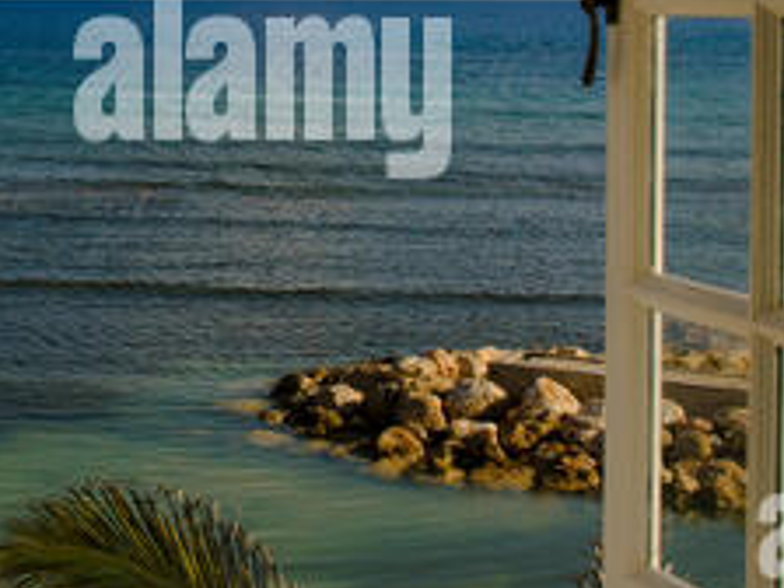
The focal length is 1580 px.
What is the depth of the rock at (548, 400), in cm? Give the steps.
Edge pixels: (524, 402), (580, 402)
Physical size ≈ 33.5 cm
Size in pixels = 580 - 524 = 56 px
Distance = focal length · physical size / size in pixels = 1580 · 33.5 / 56 = 945.2 cm
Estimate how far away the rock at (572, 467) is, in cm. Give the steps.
Edge pixels: (536, 467), (602, 467)
Physical size ≈ 34.3 cm
Size in pixels = 602 - 536 = 66 px
Distance = focal length · physical size / size in pixels = 1580 · 34.3 / 66 = 821.1 cm
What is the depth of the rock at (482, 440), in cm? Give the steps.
Edge pixels: (456, 449), (502, 449)
Physical size ≈ 24.9 cm
Size in pixels = 502 - 456 = 46 px
Distance = focal length · physical size / size in pixels = 1580 · 24.9 / 46 = 855.3 cm
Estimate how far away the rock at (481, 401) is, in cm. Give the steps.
Edge pixels: (448, 398), (507, 398)
Physical size ≈ 33.9 cm
Size in pixels = 507 - 448 = 59 px
Distance = focal length · physical size / size in pixels = 1580 · 33.9 / 59 = 907.8 cm
